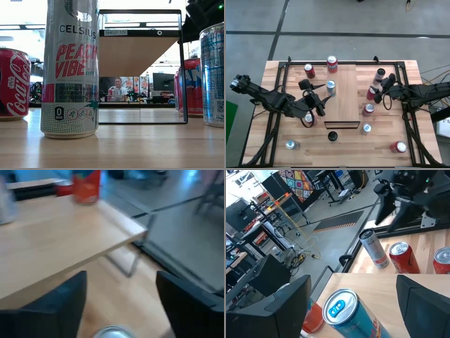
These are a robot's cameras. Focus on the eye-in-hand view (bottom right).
For a straight-on approach to the blue-topped can near [343, 310], shift the end effector 3 millimetres left and 71 millimetres down.
Along where the gripper points, the separation between its tips and the blue-topped can near [343, 310] is 54 millimetres.
